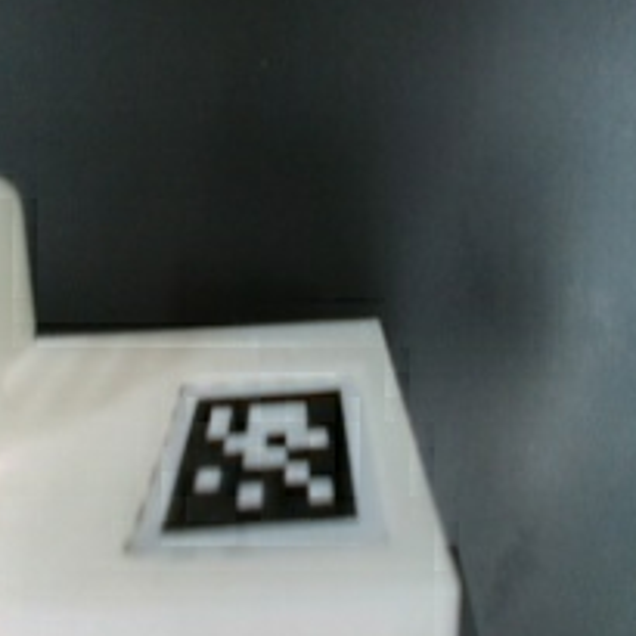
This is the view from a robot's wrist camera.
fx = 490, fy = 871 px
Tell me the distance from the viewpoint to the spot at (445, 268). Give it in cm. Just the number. 9.6
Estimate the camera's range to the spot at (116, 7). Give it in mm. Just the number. 83
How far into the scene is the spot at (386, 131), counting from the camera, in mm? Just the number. 90
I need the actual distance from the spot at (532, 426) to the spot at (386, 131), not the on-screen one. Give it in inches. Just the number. 1.9
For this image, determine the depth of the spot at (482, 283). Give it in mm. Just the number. 97
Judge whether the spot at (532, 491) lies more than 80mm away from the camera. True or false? True.
